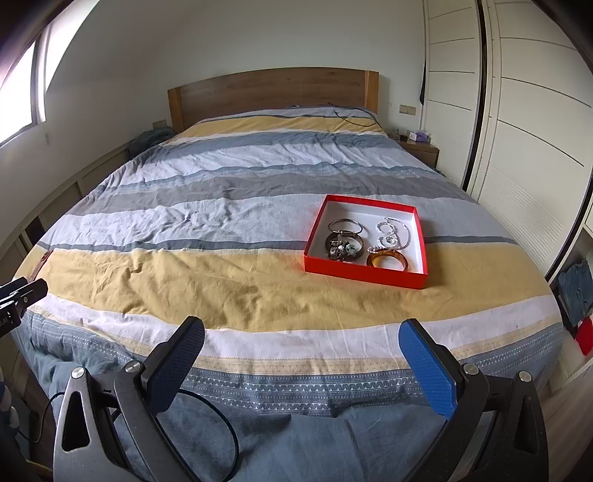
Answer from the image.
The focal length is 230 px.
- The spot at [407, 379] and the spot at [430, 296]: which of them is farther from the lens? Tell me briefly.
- The spot at [430, 296] is farther.
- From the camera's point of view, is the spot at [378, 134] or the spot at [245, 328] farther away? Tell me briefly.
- The spot at [378, 134] is more distant.
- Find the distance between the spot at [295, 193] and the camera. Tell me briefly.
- Looks like 0.587 m.
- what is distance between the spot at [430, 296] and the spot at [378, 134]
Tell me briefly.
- Straight line: 1.319 m.
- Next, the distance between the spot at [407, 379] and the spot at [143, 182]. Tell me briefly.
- Straight line: 1.080 m.
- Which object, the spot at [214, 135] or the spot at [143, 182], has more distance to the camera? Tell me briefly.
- My answer is the spot at [214, 135].
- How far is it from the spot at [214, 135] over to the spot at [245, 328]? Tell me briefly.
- Straight line: 1.443 m.
